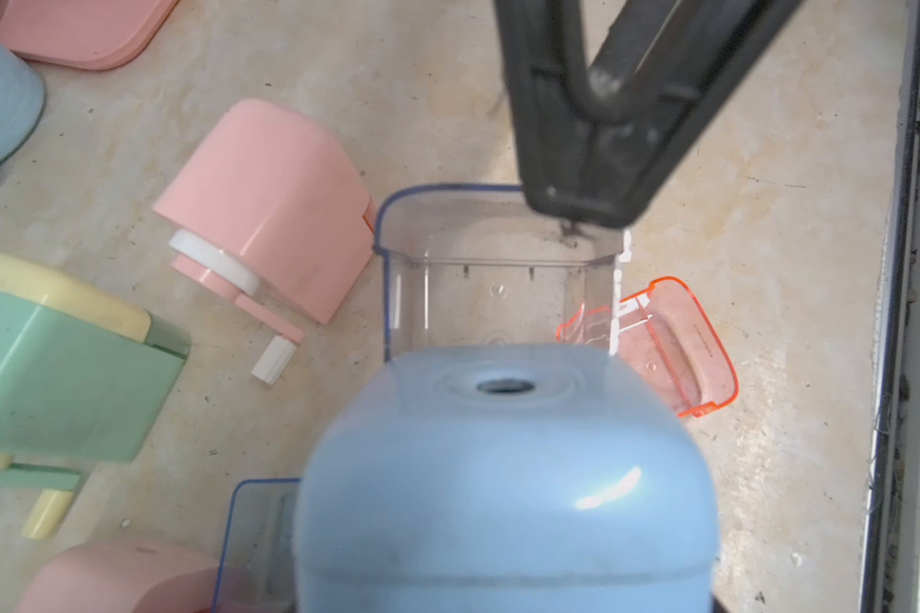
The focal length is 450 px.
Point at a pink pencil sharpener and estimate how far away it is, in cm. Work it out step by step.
Pixel: (267, 199)
Opposite edges: (211, 291), (340, 145)
Size in pixels = sqrt((340 - 211)**2 + (291 - 145)**2) = 195 px
Physical size ~ 7.2 cm
Depth = focal length * physical size / size in pixels = 450 * 7.2 / 195 = 16.6 cm
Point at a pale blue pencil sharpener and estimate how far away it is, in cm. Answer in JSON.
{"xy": [577, 576], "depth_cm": 4.5}
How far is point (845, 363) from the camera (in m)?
0.21
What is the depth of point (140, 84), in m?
0.30
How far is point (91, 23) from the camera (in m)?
0.32
